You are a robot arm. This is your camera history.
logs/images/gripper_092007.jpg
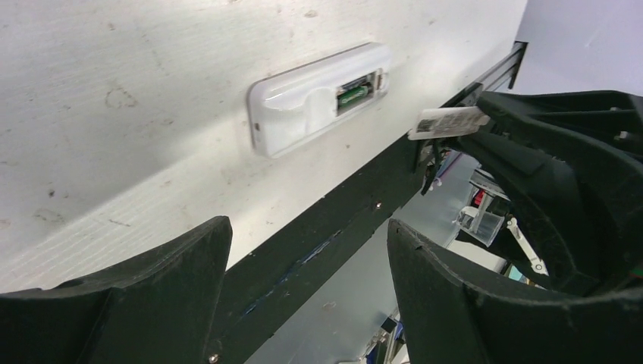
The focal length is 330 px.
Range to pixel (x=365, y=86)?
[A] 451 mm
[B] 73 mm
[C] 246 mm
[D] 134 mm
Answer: [C] 246 mm
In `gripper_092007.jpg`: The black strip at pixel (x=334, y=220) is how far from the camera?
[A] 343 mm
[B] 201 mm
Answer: [A] 343 mm
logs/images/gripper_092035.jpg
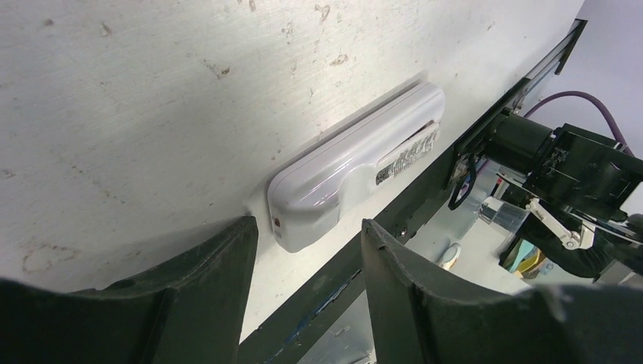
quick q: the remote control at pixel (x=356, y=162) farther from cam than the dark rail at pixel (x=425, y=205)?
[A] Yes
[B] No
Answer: [B] No
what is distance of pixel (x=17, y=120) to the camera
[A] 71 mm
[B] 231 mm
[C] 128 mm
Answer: [A] 71 mm
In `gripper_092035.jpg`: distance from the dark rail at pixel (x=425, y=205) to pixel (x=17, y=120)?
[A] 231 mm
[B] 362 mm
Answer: [B] 362 mm
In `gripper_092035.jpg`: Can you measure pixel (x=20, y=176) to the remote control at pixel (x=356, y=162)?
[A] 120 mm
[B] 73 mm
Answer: [A] 120 mm
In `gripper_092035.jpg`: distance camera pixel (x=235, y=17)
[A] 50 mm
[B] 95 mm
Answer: [B] 95 mm
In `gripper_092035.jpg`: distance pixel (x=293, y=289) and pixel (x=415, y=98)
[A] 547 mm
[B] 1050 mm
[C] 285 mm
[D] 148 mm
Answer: [D] 148 mm
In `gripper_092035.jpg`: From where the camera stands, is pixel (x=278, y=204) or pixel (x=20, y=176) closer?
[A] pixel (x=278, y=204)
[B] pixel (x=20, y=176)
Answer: [B] pixel (x=20, y=176)
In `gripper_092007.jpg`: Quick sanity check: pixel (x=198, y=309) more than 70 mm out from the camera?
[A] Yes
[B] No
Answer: [A] Yes
